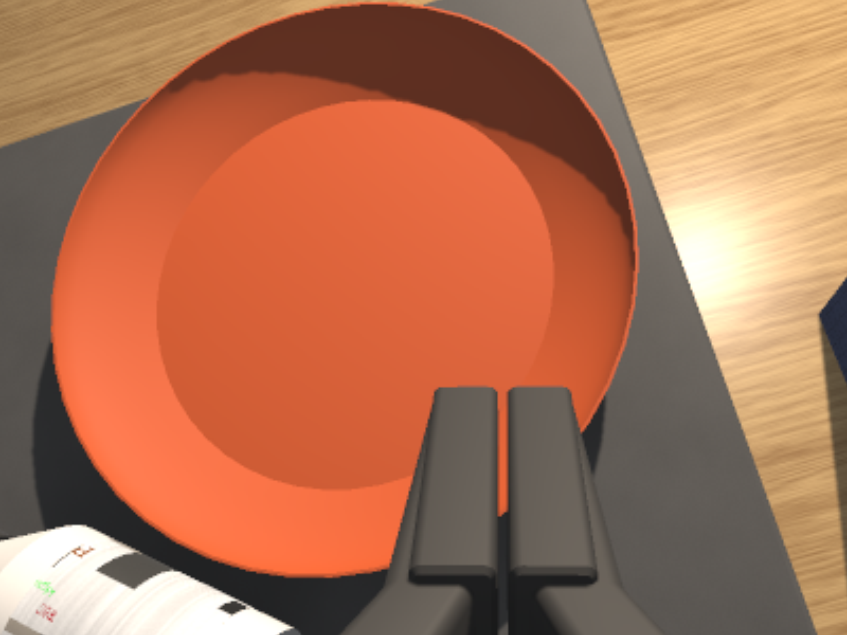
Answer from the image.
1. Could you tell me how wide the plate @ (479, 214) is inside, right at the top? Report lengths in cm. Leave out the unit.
20.8
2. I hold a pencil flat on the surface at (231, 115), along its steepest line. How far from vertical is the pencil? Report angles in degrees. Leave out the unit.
61
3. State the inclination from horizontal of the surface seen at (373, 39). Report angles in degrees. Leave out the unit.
37
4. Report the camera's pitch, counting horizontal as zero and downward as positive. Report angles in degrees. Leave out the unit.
68
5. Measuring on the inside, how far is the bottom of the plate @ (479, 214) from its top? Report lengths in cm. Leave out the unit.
2.1
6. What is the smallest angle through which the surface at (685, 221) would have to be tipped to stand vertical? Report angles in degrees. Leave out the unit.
90
